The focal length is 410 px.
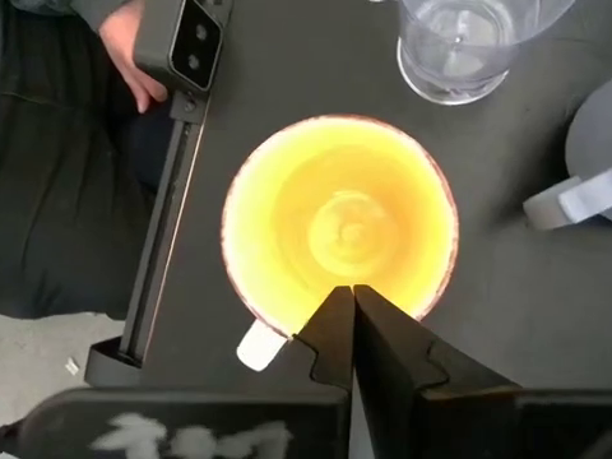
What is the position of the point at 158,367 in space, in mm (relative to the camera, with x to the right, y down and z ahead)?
(-98, 92, 273)

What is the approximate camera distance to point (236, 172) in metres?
0.267

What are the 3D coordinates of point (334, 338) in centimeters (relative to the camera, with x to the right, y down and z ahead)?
(0.5, 1.9, 7.2)

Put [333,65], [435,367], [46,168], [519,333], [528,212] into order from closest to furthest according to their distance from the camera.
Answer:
[435,367] < [528,212] < [519,333] < [333,65] < [46,168]

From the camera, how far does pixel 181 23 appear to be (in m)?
0.227

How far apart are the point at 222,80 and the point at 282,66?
4.1 centimetres

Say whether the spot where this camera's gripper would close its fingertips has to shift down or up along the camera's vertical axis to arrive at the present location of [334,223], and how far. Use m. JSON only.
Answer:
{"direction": "up", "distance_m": 0.021}

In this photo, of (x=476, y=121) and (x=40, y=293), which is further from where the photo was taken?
(x=40, y=293)

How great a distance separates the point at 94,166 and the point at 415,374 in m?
0.619

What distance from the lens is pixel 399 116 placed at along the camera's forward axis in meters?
0.249

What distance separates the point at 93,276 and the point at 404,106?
1.629ft

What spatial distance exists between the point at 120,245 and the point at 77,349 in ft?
2.785

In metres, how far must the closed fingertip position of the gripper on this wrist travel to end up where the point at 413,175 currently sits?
0.058

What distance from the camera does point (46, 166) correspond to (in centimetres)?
55.0

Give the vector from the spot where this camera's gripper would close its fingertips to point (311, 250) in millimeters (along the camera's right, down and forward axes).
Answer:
(-9, -10, 68)

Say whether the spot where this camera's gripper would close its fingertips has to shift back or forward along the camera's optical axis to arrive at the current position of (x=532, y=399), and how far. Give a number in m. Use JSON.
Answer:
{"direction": "back", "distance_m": 0.075}

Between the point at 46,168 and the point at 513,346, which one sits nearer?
the point at 513,346

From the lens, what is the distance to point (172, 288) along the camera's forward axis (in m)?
0.273

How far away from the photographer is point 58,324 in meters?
1.246

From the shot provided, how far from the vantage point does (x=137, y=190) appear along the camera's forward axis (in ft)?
1.983

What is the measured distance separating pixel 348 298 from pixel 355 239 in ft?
0.280

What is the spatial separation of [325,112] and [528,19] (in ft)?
0.389

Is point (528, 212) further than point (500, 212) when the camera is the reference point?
No

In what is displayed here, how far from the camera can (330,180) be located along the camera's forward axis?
16.5 cm

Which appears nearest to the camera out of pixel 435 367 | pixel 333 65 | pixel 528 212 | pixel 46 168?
pixel 435 367

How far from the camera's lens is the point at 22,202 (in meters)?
0.538

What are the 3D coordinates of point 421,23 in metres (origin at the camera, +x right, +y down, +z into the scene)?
(0.050, -0.089, 0.175)
